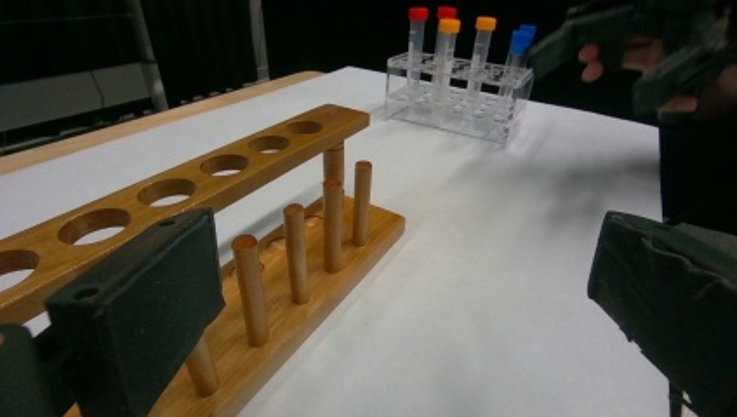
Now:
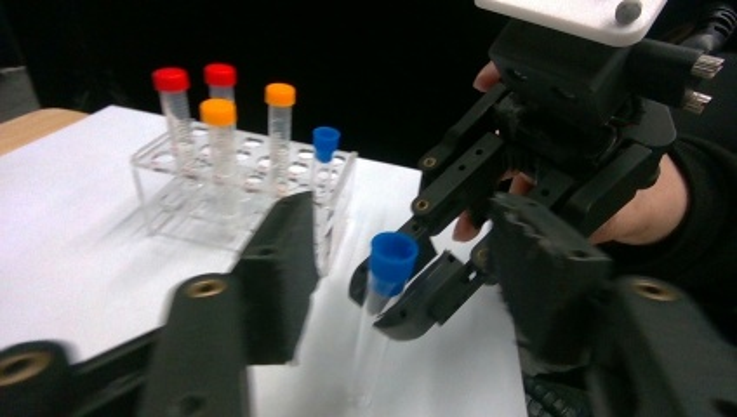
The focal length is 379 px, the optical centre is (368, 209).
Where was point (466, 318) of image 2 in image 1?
[618, 182]
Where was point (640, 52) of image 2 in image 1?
out of view
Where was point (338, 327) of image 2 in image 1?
[513, 170]
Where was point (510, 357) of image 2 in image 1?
[655, 203]
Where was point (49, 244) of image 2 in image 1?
hidden
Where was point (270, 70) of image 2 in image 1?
hidden
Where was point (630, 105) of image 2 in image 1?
out of view
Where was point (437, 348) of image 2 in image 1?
[590, 189]
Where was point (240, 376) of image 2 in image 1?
on the gripper
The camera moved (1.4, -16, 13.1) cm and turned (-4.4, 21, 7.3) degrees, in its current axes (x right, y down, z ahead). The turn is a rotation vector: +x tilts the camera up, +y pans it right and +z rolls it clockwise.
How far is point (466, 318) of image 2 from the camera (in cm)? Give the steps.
In image 1: (618, 182)
Lens distortion: small
Corrected for the turn = (618, 182) rotated by (4.4, -21, -7.3) degrees = (447, 139)
Shift in y = 139 - 318 = -179 px
Pixels from centre = 139 - 209 = -70 px
Depth = (focal length × move down - pixels from centre × move ahead) / shift = (379 × (-16) - (-70) × 13.1) / (-179) = (-6064 - (-917)) / (-179) = -5147 / (-179) = 28.8 cm
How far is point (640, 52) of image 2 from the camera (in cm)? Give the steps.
In image 1: out of view, so can't triangulate
Depth by eye ≈ 12.5 cm
